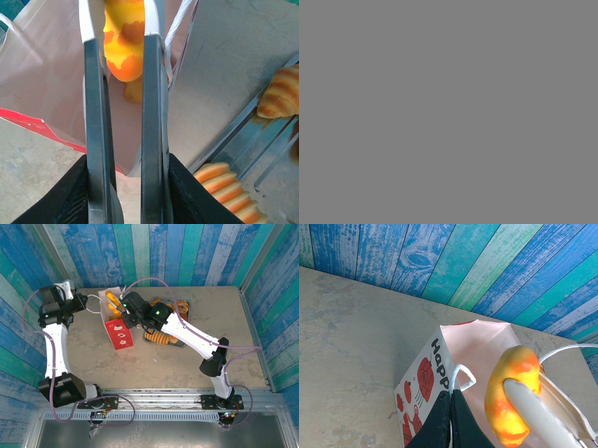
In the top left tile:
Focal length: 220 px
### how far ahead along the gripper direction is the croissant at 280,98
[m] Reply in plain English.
Ignoring sideways offset, the croissant at 280,98 is ahead of the fingertips along the gripper's axis by 0.224m.

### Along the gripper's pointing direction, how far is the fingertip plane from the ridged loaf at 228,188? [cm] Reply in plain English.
Projected onto the approach axis, the distance from the fingertips to the ridged loaf at 228,188 comes to 12.8cm.

